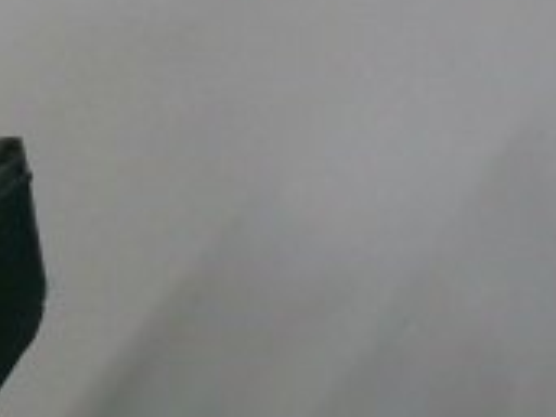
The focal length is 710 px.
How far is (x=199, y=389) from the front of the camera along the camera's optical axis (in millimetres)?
127

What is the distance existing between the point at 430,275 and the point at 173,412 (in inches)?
2.07

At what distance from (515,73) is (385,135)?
3.3 cm

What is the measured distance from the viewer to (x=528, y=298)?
13.1cm

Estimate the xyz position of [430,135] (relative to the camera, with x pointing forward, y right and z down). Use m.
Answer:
(0.145, 0.032, -0.015)

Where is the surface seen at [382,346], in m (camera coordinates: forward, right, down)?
(0.128, 0.019, 0.025)

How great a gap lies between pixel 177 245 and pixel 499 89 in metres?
0.075

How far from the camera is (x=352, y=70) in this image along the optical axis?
5.97 inches

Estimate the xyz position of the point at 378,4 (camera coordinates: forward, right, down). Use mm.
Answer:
(158, 23, -46)

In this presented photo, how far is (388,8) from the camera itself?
0.518ft

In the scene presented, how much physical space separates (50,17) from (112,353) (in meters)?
0.077

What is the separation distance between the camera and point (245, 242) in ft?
0.450

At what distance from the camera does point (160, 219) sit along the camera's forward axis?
140 millimetres

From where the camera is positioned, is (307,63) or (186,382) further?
(307,63)

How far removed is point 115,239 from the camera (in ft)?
0.455

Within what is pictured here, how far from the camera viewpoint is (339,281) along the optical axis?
134 mm

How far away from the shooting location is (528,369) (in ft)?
0.412

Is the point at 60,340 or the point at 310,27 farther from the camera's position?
the point at 310,27

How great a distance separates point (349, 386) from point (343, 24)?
7.9 cm

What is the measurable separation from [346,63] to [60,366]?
8.3cm

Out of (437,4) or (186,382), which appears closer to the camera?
(186,382)
